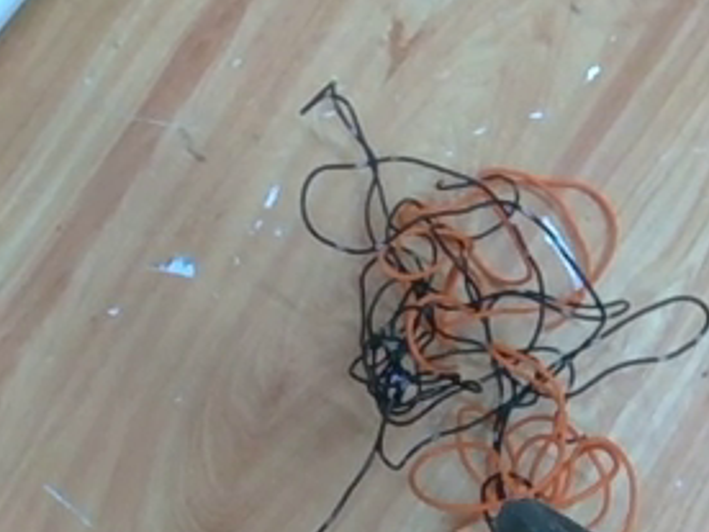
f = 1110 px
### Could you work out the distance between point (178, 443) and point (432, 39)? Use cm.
17.6 centimetres.

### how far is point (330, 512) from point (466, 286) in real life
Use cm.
9.3 centimetres.

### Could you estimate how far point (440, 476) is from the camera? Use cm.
38.5 centimetres.

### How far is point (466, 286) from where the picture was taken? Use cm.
40.1 centimetres.

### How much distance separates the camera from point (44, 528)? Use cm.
37.4 centimetres.

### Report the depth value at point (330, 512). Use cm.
38.0 centimetres.

